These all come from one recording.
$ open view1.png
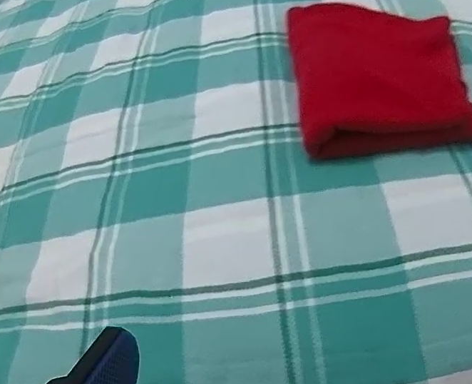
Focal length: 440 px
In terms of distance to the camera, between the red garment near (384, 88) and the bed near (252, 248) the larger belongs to the red garment.
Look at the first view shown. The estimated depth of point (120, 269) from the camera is 0.349 m.
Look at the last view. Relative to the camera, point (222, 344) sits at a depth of 0.296 m.
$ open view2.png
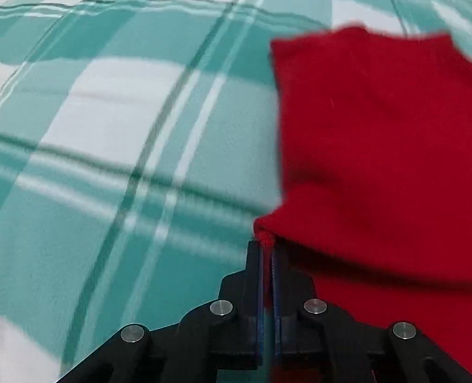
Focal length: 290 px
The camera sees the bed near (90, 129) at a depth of 0.146 m.
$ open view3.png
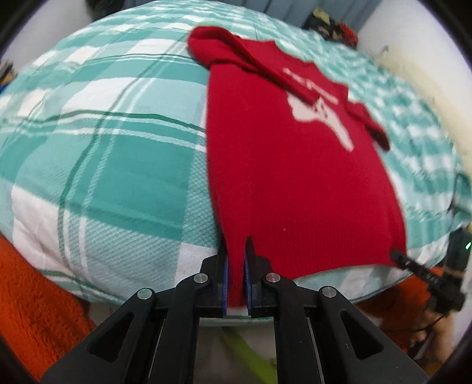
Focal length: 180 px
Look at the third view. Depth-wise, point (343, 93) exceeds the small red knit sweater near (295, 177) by 0.203 m.
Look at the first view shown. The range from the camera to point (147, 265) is 0.348 m.
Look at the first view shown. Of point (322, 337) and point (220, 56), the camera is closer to point (322, 337).
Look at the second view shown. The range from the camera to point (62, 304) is 0.099 m.
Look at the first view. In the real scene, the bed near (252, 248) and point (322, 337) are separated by 0.089 m, point to point.
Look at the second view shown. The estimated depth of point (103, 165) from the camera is 0.135 m.
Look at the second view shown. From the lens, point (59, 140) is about 0.143 m away.
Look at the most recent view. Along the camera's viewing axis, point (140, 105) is 0.140 m out.
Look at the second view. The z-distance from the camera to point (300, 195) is 0.121 m.
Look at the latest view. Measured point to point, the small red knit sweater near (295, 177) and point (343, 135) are 0.157 m apart.
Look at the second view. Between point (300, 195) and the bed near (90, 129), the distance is 0.120 m.
